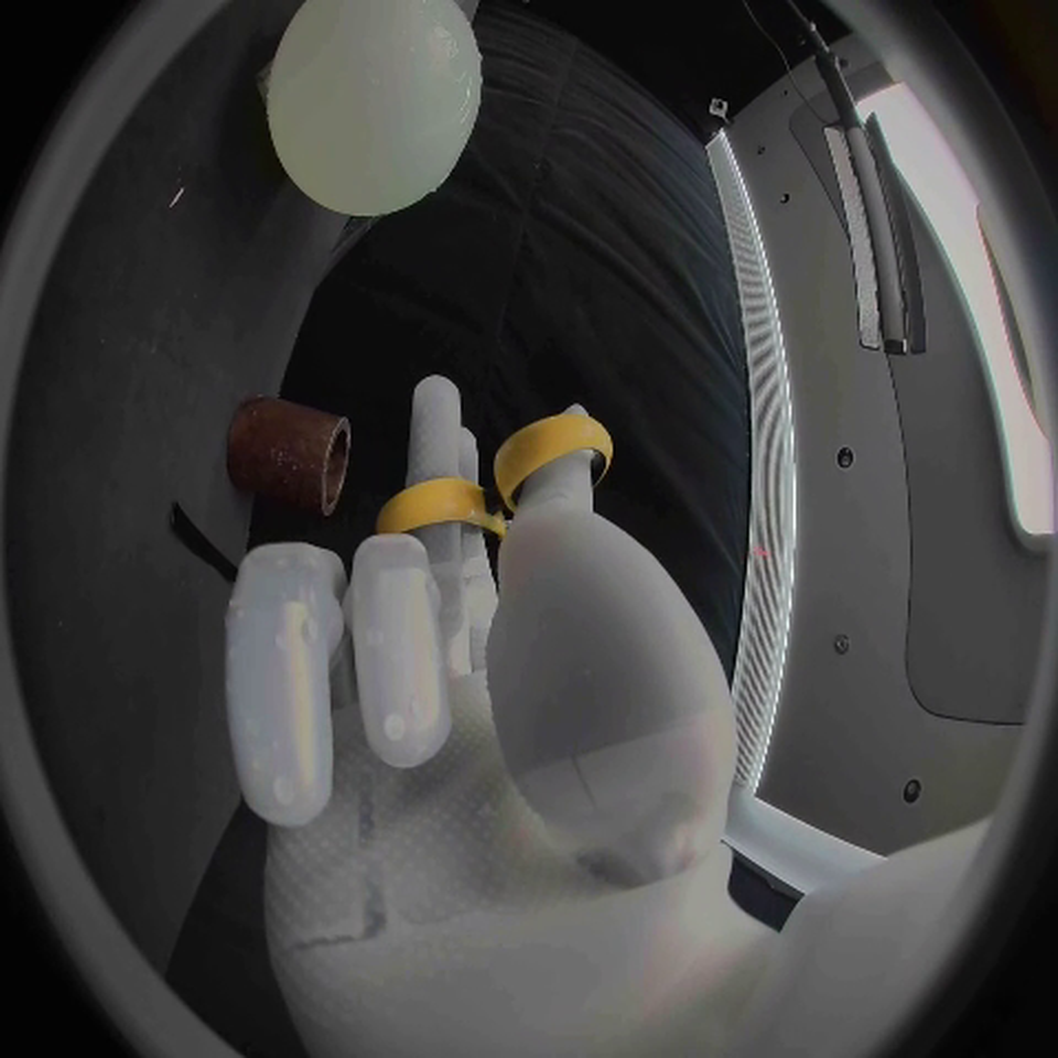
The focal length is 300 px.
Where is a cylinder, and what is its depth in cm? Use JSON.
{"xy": [276, 450], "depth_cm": 21.7}
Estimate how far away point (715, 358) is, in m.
1.123
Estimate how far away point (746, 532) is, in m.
1.210
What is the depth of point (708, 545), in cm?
109.1
